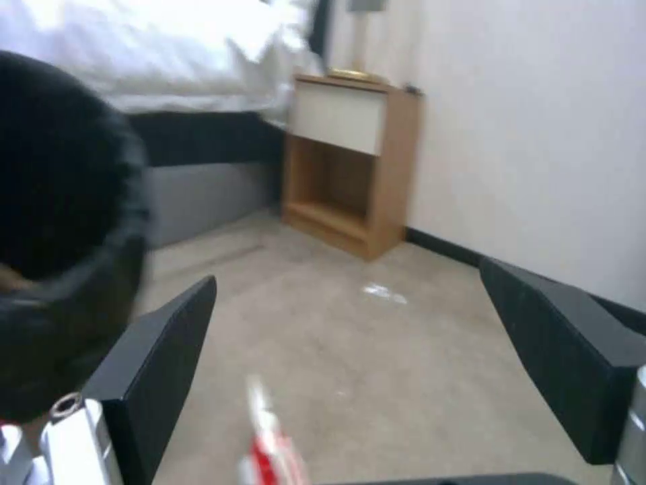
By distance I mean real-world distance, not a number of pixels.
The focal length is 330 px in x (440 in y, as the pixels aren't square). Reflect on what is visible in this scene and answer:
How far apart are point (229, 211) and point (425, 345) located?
2.598 ft

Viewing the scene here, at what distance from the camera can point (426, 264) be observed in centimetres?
120.1

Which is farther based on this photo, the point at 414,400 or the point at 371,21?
the point at 371,21

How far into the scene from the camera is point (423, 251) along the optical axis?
1.302 m

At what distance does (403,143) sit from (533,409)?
74.3 centimetres

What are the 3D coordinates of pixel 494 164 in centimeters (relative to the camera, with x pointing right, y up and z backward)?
(60.5, 19.4, -115.6)

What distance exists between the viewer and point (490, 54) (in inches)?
44.05

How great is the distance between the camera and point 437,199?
1289mm

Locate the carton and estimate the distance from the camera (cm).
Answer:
[270,444], 40.6 cm

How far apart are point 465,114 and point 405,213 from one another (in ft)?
1.132

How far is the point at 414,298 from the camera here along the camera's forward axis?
96.1 centimetres

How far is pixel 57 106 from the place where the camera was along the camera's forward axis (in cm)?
41.7

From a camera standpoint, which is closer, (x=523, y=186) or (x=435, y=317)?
(x=435, y=317)

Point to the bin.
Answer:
[60, 236]

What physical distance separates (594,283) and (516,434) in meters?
0.700

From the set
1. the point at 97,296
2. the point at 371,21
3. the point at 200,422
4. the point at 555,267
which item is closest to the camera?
the point at 97,296

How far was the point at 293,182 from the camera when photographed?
131.4cm

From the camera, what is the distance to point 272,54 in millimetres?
1031

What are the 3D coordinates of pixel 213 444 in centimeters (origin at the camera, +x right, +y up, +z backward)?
(-15.9, -22.6, -48.3)
